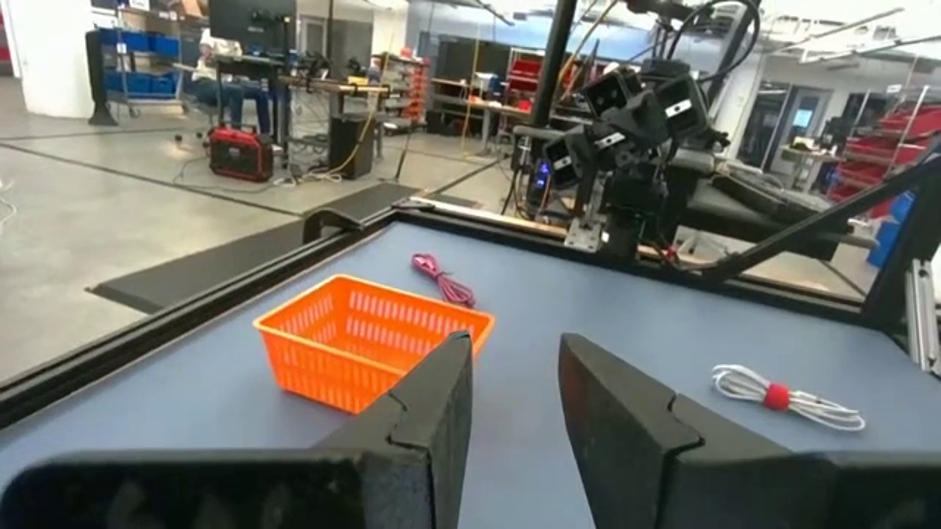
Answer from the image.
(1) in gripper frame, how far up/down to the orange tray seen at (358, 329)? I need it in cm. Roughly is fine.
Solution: Down: 13 centimetres.
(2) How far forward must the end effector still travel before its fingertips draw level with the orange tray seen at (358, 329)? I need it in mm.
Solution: 262 millimetres.
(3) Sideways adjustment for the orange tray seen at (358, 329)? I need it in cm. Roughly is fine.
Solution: Left: 11 centimetres.
